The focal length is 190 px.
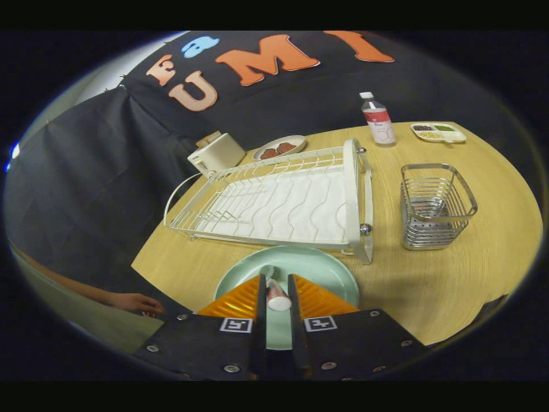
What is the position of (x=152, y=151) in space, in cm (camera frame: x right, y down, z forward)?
(-69.6, -37.0, 87.3)

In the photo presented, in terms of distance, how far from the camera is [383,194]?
0.304 metres

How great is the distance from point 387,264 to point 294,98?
66.3 cm

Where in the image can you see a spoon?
(277,296)

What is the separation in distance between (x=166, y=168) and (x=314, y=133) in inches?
32.82

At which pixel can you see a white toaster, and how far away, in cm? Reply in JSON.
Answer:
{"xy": [215, 154], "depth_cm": 60.9}

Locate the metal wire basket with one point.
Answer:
[435,206]

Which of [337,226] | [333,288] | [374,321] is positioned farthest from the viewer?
[337,226]

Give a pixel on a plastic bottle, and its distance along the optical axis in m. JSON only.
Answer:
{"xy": [378, 117], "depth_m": 0.334}

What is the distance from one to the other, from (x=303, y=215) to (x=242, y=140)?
0.636 metres

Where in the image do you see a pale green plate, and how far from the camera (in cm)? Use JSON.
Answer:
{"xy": [323, 269], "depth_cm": 24.0}

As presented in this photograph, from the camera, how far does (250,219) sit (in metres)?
0.410

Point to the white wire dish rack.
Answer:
(286, 200)

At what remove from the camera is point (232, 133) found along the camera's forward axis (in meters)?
0.800

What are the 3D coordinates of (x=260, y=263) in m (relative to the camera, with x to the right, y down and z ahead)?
(-0.022, 0.106, 0.288)

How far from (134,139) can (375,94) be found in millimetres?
1195

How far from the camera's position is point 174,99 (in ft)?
2.332

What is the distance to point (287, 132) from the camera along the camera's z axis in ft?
2.319

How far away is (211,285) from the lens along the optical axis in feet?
1.021

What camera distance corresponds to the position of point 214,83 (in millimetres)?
604

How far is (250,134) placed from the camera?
776 millimetres

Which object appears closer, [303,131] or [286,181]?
[286,181]

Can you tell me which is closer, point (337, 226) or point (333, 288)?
point (333, 288)
